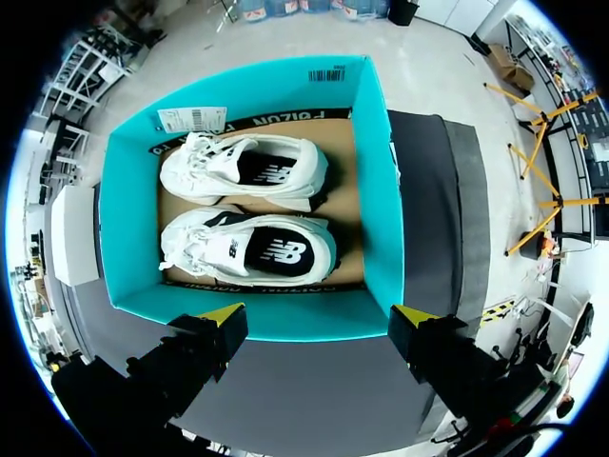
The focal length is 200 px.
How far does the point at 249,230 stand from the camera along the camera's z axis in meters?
0.220

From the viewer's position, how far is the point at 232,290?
0.288 metres

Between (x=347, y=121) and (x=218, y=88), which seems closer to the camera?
(x=218, y=88)

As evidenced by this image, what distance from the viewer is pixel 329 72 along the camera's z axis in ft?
0.564

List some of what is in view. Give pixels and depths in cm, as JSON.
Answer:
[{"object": "teal shoebox", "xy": [376, 190], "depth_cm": 20.9}]

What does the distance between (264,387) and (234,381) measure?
70 mm

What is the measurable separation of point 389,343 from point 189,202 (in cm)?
44.8

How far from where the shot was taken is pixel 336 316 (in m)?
0.199

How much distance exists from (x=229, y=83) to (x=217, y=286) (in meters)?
0.309

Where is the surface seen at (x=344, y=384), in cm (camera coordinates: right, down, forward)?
(5.3, 30.3, 32.0)

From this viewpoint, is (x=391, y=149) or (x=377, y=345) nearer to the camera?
(x=391, y=149)

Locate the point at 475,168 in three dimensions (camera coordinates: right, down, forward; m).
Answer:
(0.318, -0.133, 0.298)

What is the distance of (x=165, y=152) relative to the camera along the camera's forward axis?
0.984ft

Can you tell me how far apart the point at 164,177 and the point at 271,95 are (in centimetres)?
21.6

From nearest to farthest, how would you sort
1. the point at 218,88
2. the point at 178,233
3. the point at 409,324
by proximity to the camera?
the point at 409,324 < the point at 218,88 < the point at 178,233

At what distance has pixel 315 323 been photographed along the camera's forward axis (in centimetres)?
18.6

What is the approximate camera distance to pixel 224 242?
0.706ft

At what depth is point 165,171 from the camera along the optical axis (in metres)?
0.246
